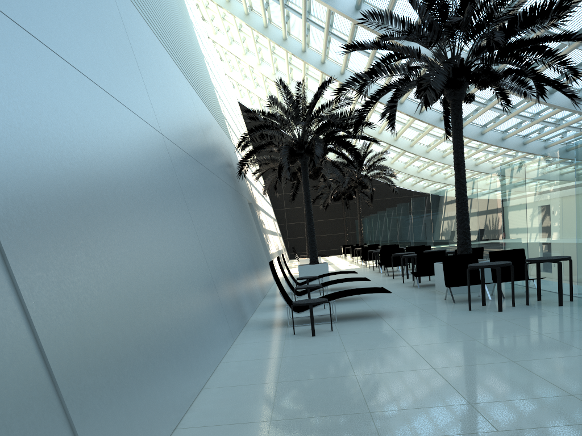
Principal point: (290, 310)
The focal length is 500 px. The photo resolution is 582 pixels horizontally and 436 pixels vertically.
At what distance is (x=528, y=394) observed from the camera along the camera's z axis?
4144 millimetres

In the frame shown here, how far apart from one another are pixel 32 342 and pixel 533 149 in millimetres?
23839

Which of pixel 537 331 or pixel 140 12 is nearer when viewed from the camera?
pixel 537 331

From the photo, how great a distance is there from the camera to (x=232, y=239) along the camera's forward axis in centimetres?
1111

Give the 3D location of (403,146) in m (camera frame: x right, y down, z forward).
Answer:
(6.29, -9.17, 27.78)

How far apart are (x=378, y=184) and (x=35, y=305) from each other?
40009mm

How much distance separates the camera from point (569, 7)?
861cm

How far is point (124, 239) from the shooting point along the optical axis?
4.37m

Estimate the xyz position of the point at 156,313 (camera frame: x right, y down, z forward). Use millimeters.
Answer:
(-1244, 33, 4567)

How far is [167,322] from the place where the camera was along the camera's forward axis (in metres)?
4.82

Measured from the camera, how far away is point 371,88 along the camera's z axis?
21628 mm

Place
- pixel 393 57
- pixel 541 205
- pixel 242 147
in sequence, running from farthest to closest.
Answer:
pixel 242 147, pixel 393 57, pixel 541 205

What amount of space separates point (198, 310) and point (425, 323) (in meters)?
3.61

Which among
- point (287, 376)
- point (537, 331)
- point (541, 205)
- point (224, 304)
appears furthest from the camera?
point (541, 205)

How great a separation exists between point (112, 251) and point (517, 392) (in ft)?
11.7

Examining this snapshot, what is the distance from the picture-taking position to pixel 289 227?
41063mm

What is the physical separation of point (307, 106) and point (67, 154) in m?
12.9

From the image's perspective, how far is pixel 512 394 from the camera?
4.17m

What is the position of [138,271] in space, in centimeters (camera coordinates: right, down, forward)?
(-137, -35, 446)

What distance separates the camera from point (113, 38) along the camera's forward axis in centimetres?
627

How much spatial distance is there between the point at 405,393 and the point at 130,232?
292cm

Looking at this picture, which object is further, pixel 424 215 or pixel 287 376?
pixel 424 215

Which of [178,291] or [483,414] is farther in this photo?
[178,291]
